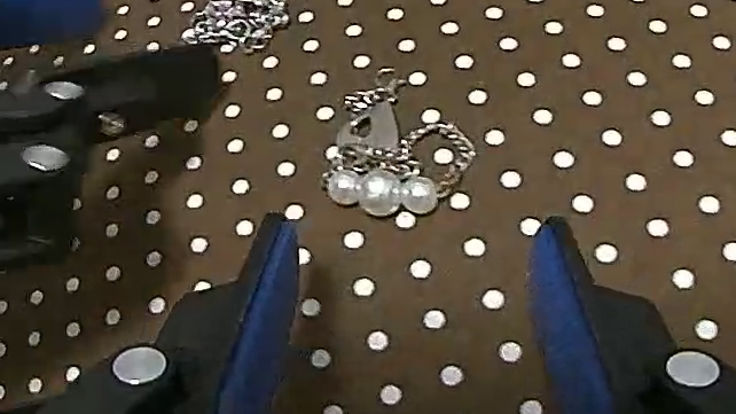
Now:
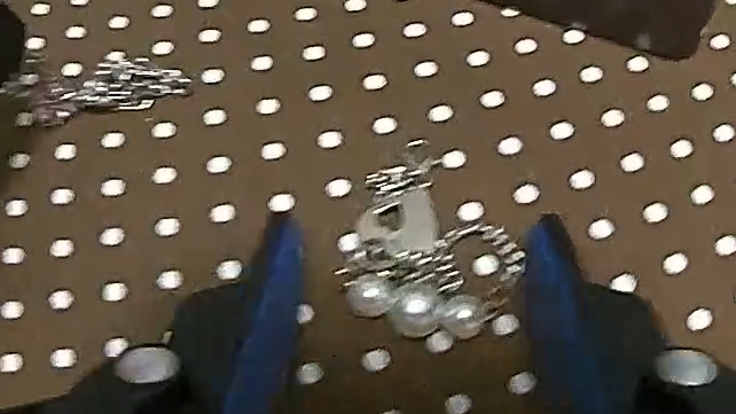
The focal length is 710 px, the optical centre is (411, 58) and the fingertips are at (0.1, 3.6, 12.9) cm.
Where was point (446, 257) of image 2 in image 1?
[407, 155]
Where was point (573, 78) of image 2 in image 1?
[520, 2]
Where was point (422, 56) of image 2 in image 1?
[392, 5]
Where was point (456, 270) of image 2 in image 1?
[416, 163]
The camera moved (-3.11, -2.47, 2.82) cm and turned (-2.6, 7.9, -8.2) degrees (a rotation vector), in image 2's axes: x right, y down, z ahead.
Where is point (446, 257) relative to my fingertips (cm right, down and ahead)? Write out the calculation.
In image 1: (407, 155)
Lens distortion: small
With the camera's turn undone = (407, 155) rotated by (2.6, -7.9, 8.2) degrees = (297, 115)
Parallax in x = 297 - 446 = -149 px
Pixels from centre = 297 - 411 = -114 px
Depth = (focal length × move right - pixels from centre × move ahead) / parallax = (710 × (-3.11) - (-114) × 2.82) / (-149) = (-2208.1 - (-321.48)) / (-149) = -1886.62 / (-149) = 12.7 cm
Right of the camera = (x - centre x) × depth / focal length = (446 - 411) × 12.7 / 710 = 0.6 cm
Down from the camera = (y - centre y) × depth / focal length = (257 - 58) × 12.7 / 710 = 3.6 cm
From the fingertips = (right, down, depth) - fingertips = (0.6, 3.6, 12.7) - (0.1, 3.6, 12.9) = (0.5, 0.0, -0.2) cm
Between the fingers? yes
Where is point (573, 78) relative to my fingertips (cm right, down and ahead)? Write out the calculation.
In image 1: (520, 2)
Lens distortion: small
With the camera's turn undone = (520, 2) rotated by (2.6, -7.9, 8.2) degrees = (431, -21)
Parallax in x = 431 - 573 = -142 px
Pixels from centre = 431 - 411 = 20 px
Depth = (focal length × move right - pixels from centre × move ahead) / parallax = (710 × (-3.11) - 20 × 2.82) / (-142) = (-2208.1 - 56.4) / (-142) = -2264.5 / (-142) = 15.9 cm
Right of the camera = (x - centre x) × depth / focal length = (573 - 411) × 15.9 / 710 = 3.6 cm
Down from the camera = (y - centre y) × depth / focal length = (78 - 58) × 15.9 / 710 = 0.4 cm
From the fingertips = (right, down, depth) - fingertips = (3.6, 0.4, 15.9) - (0.1, 3.6, 12.9) = (3.5, -3.2, 3.0) cm
Between the fingers? no
